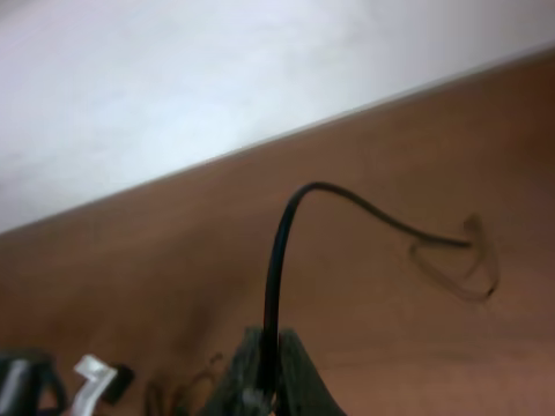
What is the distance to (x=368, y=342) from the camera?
1.472ft

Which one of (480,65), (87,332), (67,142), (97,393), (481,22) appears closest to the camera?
(97,393)

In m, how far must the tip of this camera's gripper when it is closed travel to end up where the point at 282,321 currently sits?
0.427

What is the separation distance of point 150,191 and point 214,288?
0.293m

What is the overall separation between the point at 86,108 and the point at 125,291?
0.317 meters

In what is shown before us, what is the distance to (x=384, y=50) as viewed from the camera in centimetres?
55.0

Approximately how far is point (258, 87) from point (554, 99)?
1.391 ft

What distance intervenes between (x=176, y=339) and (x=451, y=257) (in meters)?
0.401

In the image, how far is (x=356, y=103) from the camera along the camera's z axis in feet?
2.065

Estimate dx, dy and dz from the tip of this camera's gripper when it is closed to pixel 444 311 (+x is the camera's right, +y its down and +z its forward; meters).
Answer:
(0.194, 0.085, 0.339)

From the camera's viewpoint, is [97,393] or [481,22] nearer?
[97,393]

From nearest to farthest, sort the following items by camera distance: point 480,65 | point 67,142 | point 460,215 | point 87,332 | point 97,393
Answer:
point 97,393, point 460,215, point 480,65, point 87,332, point 67,142

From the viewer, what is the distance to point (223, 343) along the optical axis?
523 millimetres

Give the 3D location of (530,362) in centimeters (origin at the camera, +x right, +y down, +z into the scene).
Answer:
(25.6, 15.6, 37.8)

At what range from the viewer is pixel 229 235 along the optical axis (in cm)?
62.3

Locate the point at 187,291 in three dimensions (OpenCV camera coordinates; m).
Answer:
(-0.142, 0.133, 0.594)

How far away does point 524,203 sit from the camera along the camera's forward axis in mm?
462

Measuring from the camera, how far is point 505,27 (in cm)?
52.7

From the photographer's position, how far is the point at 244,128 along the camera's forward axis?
0.666 meters

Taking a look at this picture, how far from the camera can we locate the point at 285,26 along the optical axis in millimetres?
514

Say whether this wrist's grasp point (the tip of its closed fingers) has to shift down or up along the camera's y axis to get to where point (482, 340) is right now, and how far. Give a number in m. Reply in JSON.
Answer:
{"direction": "down", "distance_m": 0.108}

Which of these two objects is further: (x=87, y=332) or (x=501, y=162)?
(x=87, y=332)

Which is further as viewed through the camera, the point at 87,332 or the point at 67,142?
the point at 67,142

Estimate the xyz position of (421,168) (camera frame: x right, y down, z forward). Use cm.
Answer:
(20.9, -5.8, 54.6)

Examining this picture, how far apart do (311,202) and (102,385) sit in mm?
371

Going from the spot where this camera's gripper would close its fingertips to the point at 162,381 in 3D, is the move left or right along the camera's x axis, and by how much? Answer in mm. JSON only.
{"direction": "left", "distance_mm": 162}

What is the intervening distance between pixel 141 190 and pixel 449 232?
0.589 m
